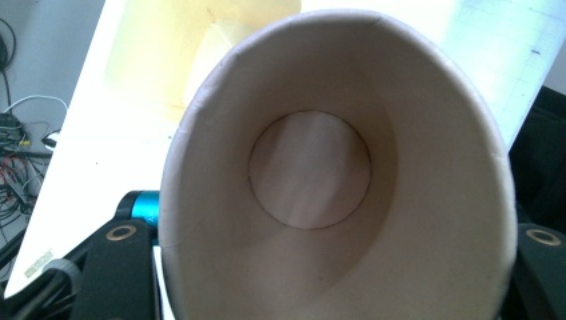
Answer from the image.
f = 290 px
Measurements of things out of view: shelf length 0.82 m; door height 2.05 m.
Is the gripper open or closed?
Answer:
The gripper is open, with its two fingers spread wide apart.
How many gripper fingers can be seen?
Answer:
Two fingers
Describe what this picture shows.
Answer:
A view from above looks down into a large, empty, pale cup between two dark gripper fingers, with a white table beneath and tangled cables off to the left.
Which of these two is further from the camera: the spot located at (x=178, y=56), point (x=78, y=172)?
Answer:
point (x=78, y=172)
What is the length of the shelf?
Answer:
0.82 m
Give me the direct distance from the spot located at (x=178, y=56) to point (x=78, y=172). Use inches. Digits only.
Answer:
9.6
